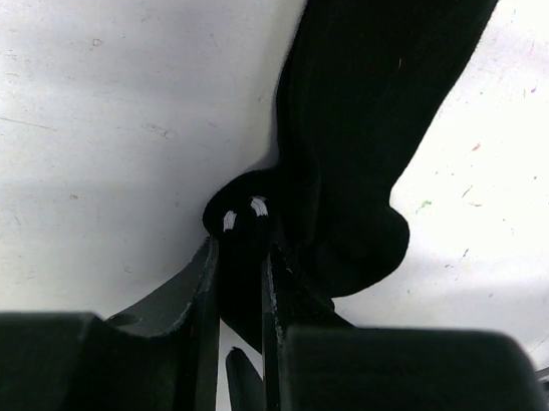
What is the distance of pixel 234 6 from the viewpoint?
11.9 cm

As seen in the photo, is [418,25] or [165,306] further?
[418,25]

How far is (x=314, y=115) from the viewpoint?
149 mm

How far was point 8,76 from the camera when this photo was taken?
0.10m

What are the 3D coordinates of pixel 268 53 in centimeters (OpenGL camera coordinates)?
(-0.2, 5.1, -13.2)

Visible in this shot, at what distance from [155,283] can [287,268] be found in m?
0.07

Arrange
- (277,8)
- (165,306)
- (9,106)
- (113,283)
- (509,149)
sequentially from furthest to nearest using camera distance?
(509,149) → (113,283) → (277,8) → (9,106) → (165,306)

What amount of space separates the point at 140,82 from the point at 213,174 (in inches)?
1.65

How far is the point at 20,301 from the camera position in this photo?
133mm

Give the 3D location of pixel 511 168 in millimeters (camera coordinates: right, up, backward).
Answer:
(139, 22, -234)

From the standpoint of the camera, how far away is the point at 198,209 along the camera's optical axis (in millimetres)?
148

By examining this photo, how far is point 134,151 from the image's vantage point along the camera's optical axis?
12.7cm

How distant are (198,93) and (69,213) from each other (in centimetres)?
5.8

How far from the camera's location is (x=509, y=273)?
0.30 meters

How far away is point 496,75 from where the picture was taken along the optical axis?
0.19 metres

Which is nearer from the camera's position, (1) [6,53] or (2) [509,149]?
(1) [6,53]

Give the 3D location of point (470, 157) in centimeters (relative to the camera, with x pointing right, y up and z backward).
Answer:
(10.4, 2.5, -21.1)

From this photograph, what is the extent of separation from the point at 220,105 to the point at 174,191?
3.5 cm

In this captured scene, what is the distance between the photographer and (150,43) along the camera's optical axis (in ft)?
0.37

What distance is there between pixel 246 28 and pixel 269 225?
0.228 ft

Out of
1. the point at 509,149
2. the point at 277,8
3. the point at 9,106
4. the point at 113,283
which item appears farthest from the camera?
the point at 509,149

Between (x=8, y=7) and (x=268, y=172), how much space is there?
93 millimetres

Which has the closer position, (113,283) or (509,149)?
(113,283)
